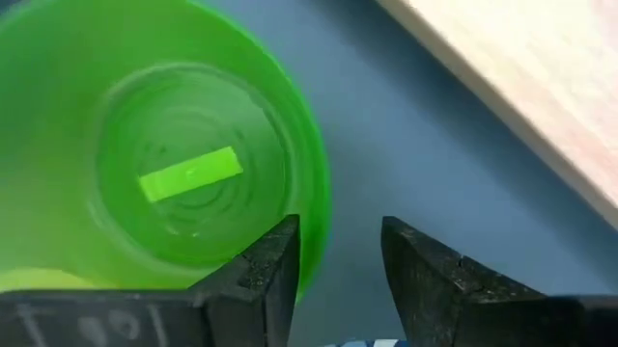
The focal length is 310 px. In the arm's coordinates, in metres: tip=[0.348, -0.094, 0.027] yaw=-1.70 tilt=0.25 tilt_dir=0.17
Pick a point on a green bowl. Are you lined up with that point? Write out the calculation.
Green bowl: at (161, 149)
Going straight down, the gripper lands at: (339, 209)
Gap right in the picture ~ -0.073 m
Gap up in the picture ~ 0.026 m
Picture right, in the arm's axes = (cos(yaw), sin(yaw)) = (cos(-1.70), sin(-1.70)) = (-0.129, -0.992)
Picture up, in the arm's axes = (-sin(yaw), cos(yaw)) = (0.992, -0.129)
Move = gap right * picture right + gap up * picture up = -0.073 * (-0.129, -0.992) + 0.026 * (0.992, -0.129) = (0.035, 0.069) m
Goal = tip + move = (0.348, -0.094) + (0.035, 0.069) = (0.383, -0.025) m
Length of the move = sqrt(0.035**2 + 0.069**2) = 0.077 m
Lined up (within 0.02 m)? 0.077 >= 0.02, so no
